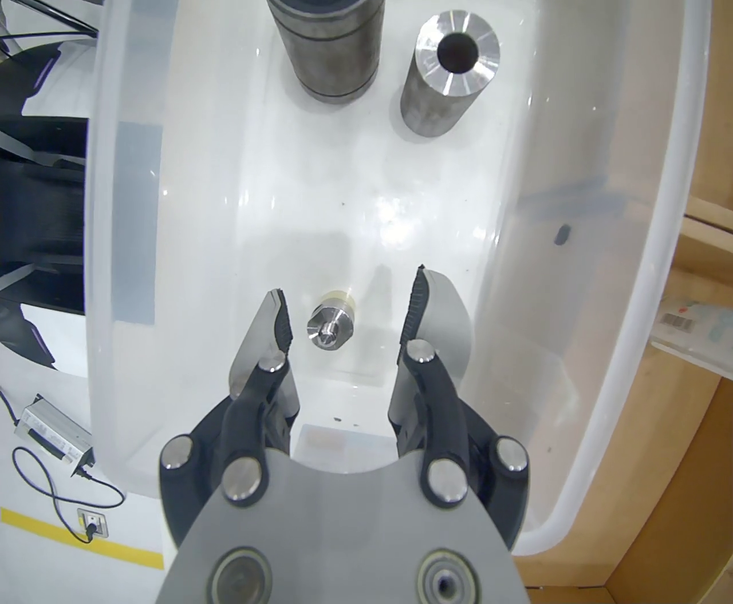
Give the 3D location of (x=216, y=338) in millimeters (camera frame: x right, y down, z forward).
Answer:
(-101, 34, 196)

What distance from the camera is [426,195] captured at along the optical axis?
173mm

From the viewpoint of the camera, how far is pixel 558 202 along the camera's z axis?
0.428ft

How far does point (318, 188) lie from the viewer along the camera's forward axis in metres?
0.175

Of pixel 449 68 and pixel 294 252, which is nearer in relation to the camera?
pixel 449 68

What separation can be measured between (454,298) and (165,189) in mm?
192

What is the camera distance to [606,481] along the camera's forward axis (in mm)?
205

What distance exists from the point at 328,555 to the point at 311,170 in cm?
17.9

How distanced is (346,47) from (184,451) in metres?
0.160

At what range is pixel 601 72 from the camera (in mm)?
108

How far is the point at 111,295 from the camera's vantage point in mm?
92

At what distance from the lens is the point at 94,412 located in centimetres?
9.6

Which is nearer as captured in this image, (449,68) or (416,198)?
(449,68)

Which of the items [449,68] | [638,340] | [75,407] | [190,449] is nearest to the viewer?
[190,449]

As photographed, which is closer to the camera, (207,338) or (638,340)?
(638,340)

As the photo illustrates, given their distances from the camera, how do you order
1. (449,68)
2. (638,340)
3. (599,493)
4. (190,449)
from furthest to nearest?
(599,493) > (449,68) > (638,340) > (190,449)

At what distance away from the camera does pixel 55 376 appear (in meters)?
0.781

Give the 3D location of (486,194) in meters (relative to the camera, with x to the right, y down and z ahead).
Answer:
(0.083, -0.062, 0.171)

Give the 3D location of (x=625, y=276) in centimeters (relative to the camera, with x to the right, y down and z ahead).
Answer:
(9.6, -0.5, 9.1)

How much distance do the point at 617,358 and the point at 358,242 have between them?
14.0 centimetres

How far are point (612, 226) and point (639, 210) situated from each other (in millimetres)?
11

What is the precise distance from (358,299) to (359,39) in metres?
0.137

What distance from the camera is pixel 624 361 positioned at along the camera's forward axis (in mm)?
91
